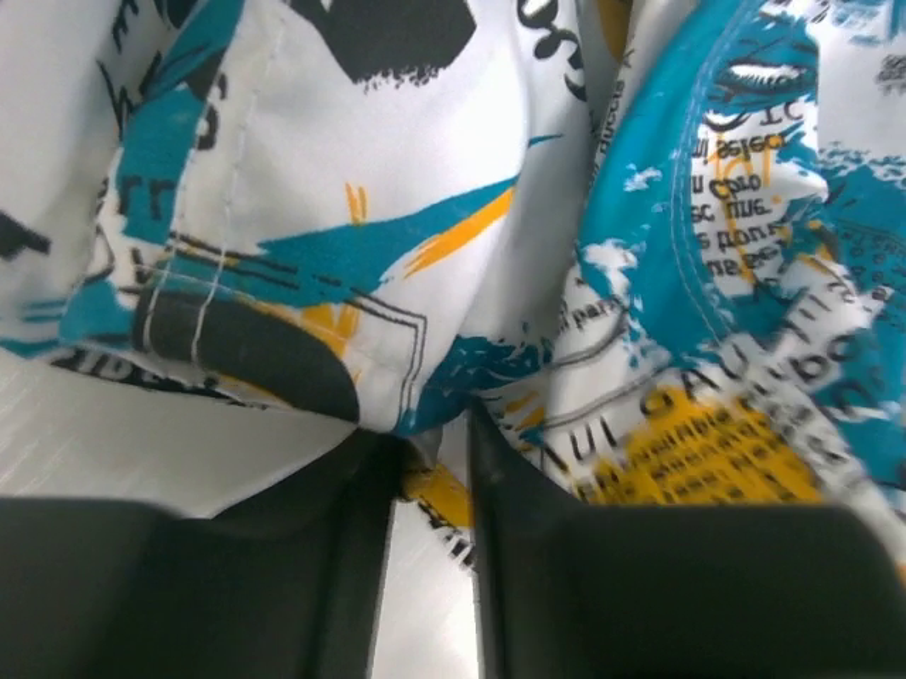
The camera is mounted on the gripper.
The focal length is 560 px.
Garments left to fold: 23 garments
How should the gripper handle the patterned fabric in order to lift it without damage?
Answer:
It should pinch a fold of the fabric gently and lift it slowly, so that the cloth is neither pulled nor torn.
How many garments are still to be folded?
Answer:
There are 23 garments still to be folded.
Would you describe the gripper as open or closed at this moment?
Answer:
The gripper appears to be nearly closed, with only a narrow gap between its fingers.
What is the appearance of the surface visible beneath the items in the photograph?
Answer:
The surface is plain, smooth and whitish.
